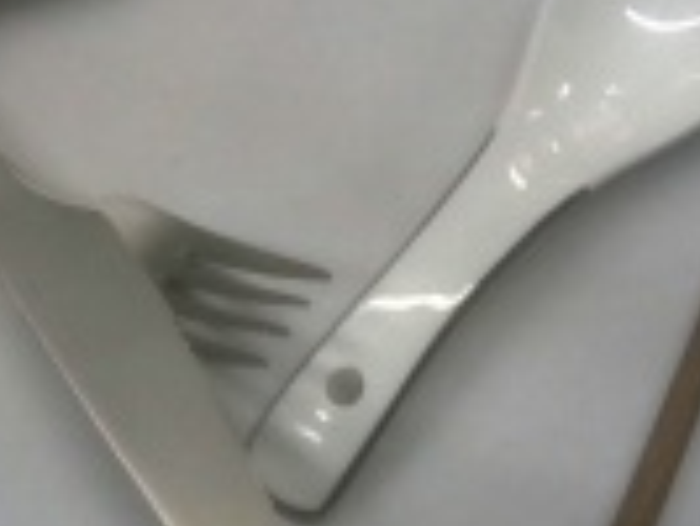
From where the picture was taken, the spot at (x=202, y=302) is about 19 centimeters away.
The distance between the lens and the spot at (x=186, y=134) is 21 centimeters.
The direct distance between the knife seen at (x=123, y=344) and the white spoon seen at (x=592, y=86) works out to 9 centimeters.
